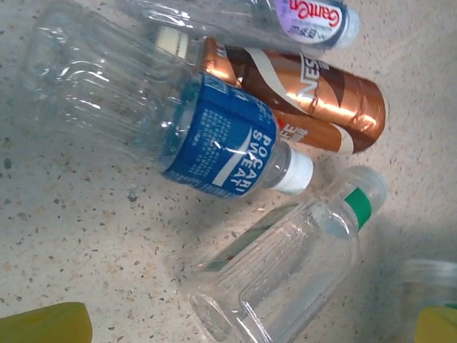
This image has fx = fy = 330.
[request] In a depth map where nearer surfaces are rendered brighter, which of the green label at (277, 213) or the blue-labelled bottle at (98, 83) would appear brighter?
(A) the green label (B) the blue-labelled bottle
[reply] B
[request] If I put my fingers on the left side of the white cap at (294, 182), from the camera's view, are they between the white cap at (294, 182) and the blue-labelled bottle at (98, 83)?
(A) no (B) yes
[reply] B
[request] To guide a person at the camera from the blue-labelled bottle at (98, 83) to the green label at (277, 213), do I say go right or left?
(A) right (B) left
[reply] A
[request] In a depth map coloured red for near and blue for far, would the blue-labelled bottle at (98, 83) be bluer than the green label at (277, 213)?
(A) yes (B) no
[reply] B
